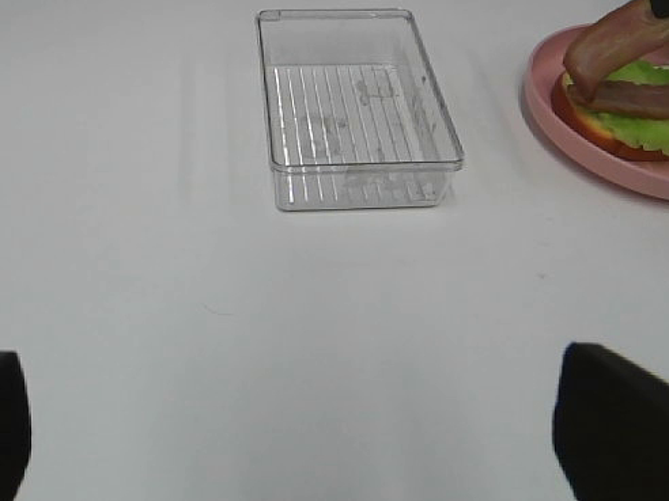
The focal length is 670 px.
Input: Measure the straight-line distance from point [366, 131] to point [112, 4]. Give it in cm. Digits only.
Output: 28.2
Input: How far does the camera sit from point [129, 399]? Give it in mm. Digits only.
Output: 377
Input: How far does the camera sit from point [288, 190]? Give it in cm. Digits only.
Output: 47.6
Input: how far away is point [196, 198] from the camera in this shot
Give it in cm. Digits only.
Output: 47.5
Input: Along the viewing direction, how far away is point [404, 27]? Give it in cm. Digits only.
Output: 56.2
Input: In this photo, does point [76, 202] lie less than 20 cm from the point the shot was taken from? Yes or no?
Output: no
